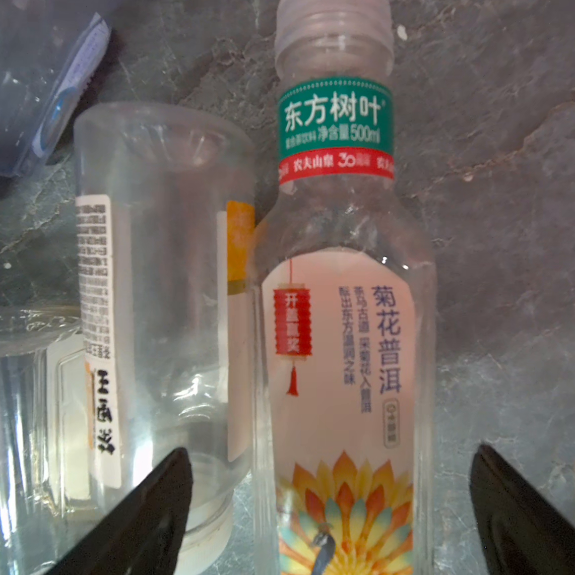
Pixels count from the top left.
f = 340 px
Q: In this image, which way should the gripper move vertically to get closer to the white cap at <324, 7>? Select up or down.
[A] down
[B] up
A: [B]
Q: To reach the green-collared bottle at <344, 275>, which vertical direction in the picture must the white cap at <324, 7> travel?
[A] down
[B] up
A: [A]
